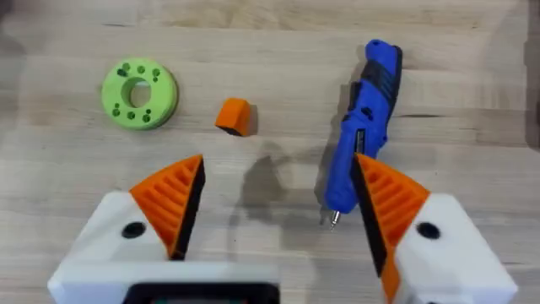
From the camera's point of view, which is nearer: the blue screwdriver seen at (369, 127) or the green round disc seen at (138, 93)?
The blue screwdriver is closer.

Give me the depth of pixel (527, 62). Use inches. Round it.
I'd estimate 15 in.

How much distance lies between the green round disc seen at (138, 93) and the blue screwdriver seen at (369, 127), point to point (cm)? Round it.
roughly 29 cm

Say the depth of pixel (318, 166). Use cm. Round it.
Looks like 38 cm.

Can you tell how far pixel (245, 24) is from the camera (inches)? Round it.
Depth: 16 in.

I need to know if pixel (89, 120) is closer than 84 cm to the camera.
yes

